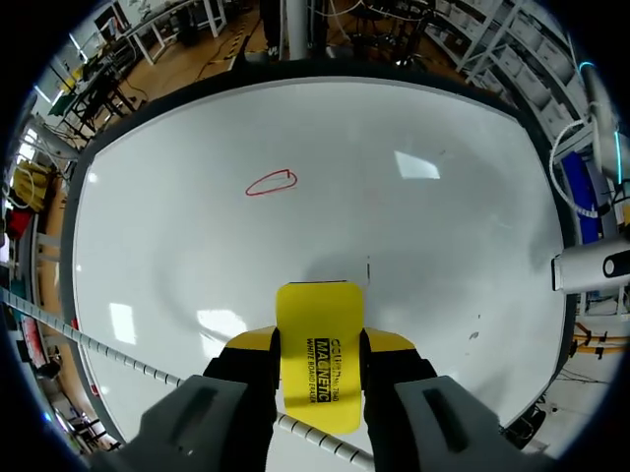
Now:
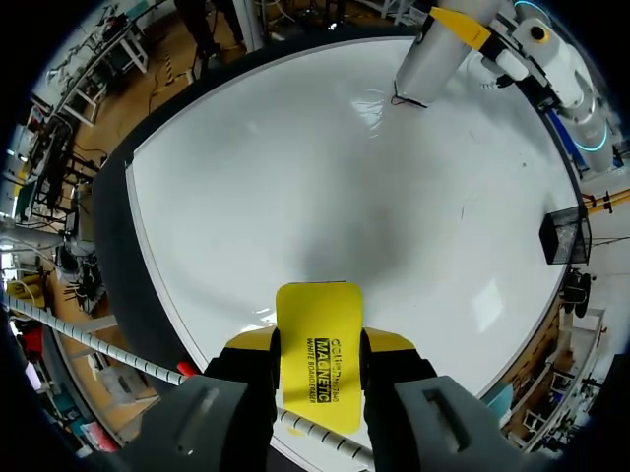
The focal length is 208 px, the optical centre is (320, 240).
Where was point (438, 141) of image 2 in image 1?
[276, 270]
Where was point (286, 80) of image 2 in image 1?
[179, 133]
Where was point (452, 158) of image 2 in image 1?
hidden
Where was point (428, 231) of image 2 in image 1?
[198, 360]
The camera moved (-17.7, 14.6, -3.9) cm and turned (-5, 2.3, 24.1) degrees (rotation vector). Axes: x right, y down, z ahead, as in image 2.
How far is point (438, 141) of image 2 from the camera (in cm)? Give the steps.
Match in image 1: (276, 270)
Lens distortion: too large to triangulate
Depth ≈ 20.3 cm
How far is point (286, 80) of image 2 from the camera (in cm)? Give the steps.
Match in image 1: (179, 133)
Lens distortion: too large to triangulate
Depth ≈ 20.8 cm
